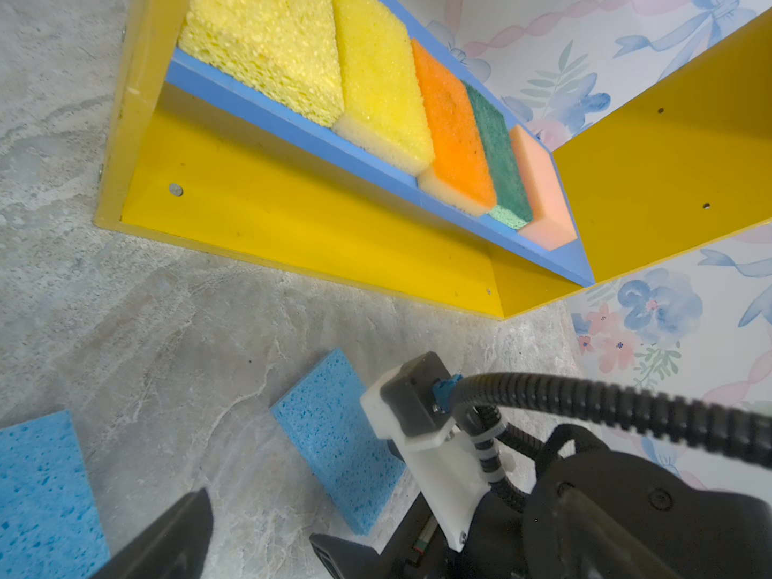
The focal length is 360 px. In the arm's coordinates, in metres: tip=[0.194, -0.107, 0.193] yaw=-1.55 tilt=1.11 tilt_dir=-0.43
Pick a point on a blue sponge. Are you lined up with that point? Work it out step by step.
Blue sponge: at (318, 412)
Going straight down, the gripper lands at: (176, 510)
Error right in the picture ≈ 0.084 m
Error up in the picture ≈ 0.062 m
Picture right, in the arm's axes = (cos(yaw), sin(yaw)) = (cos(-1.55), sin(-1.55)) = (0.021, -1.000)
Picture up, in the arm's axes = (-sin(yaw), cos(yaw)) = (1.000, 0.021)
Move = error right × picture right + error up × picture up = 0.084 × (0.021, -1.000) + 0.062 × (1.000, 0.021) = (0.064, -0.083) m
Goal = tip + move = (0.194, -0.107) + (0.064, -0.083) = (0.258, -0.190) m
Distance to move = √(0.064² + (-0.083)²) = 0.105 m
Lined up (within 0.02 m)? 0.105 ≥ 0.02, so no
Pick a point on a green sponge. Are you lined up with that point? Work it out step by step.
Green sponge: at (514, 213)
Going straight down, the gripper lands at: (176, 510)
Error right in the picture ≈ 0.176 m
Error up in the picture ≈ 0.207 m
Picture right, in the arm's axes = (cos(yaw), sin(yaw)) = (cos(-1.55), sin(-1.55)) = (0.021, -1.000)
Picture up, in the arm's axes = (-sin(yaw), cos(yaw)) = (1.000, 0.021)
Move = error right × picture right + error up × picture up = 0.176 × (0.021, -1.000) + 0.207 × (1.000, 0.021) = (0.211, -0.172) m
Goal = tip + move = (0.194, -0.107) + (0.211, -0.172) = (0.405, -0.279) m
Distance to move = √(0.211² + (-0.172)²) = 0.272 m
Lined up (within 0.02 m)? 0.272 ≥ 0.02, so no
